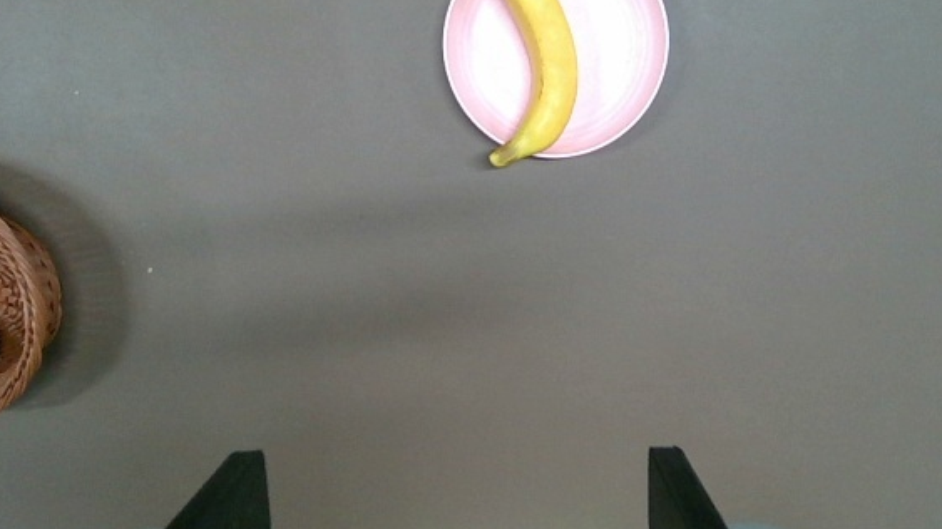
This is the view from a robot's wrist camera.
What's the approach distance from the fingertips to the banana near <536, 44>? Use cm. Tell me briefly.
Looks like 40.8 centimetres.
The banana near <536, 44> on the left side of the tool?
No.
